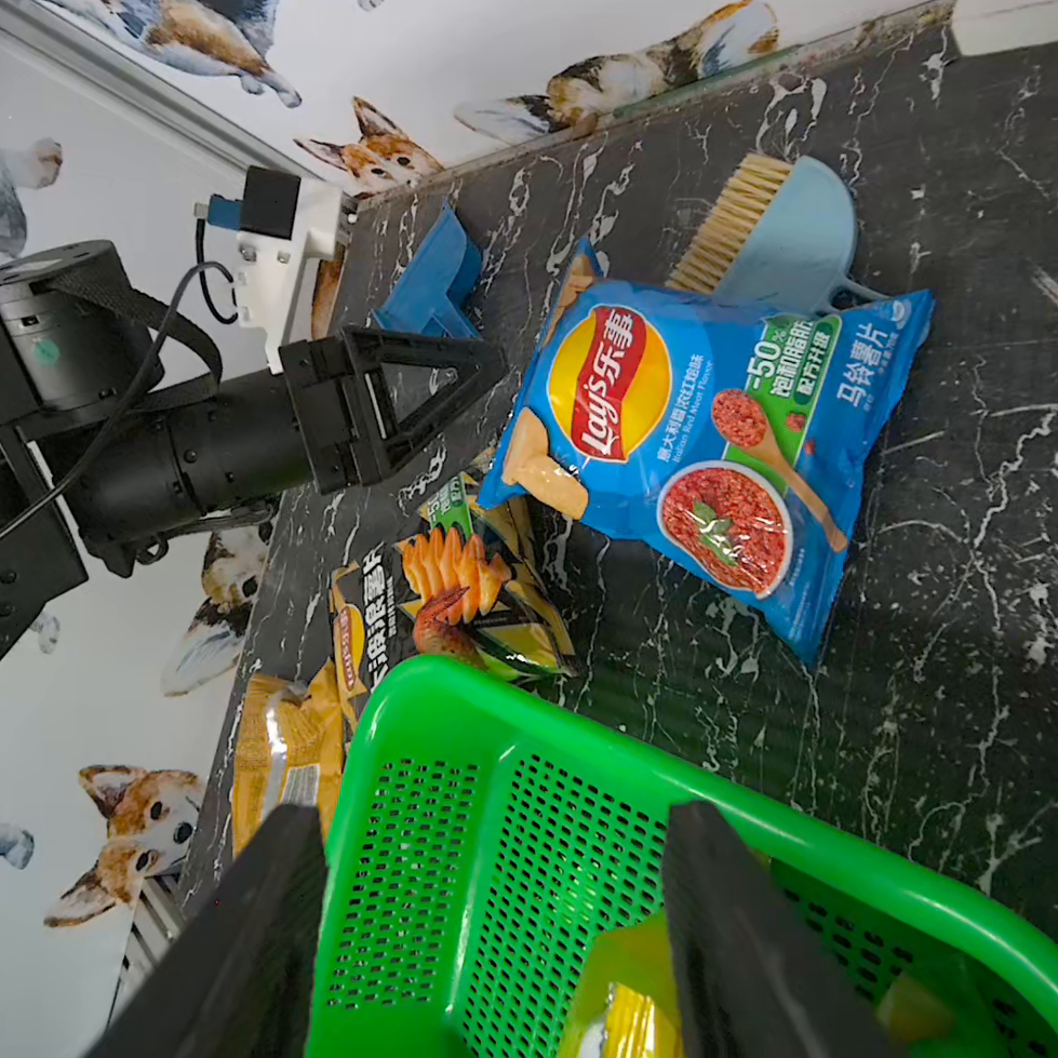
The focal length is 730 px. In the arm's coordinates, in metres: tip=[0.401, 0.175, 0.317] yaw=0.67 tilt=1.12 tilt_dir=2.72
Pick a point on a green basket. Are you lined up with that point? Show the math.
Green basket: pixel (891, 867)
Going straight down, the gripper lands at: (1021, 822)
Gap right in the picture ≈ -0.021 m
Gap up in the picture ≈ -0.012 m
Picture right, in the arm's axes = (cos(yaw), sin(yaw)) = (cos(0.67), sin(0.67)) = (0.784, 0.621)
Picture up, in the arm's axes = (-sin(yaw), cos(yaw)) = (-0.621, 0.784)
Move = gap right · picture right + gap up · picture up = -0.021 · (0.784, 0.621) + (-0.012) · (-0.621, 0.784) = (-0.009, -0.022) m
New position = tip + move = (0.401, 0.175) + (-0.009, -0.022) = (0.392, 0.153) m
Distance to move = √((-0.009)² + (-0.022)²) = 0.024 m
Lined up (within 0.02 m)? 0.024 ≥ 0.02, so no
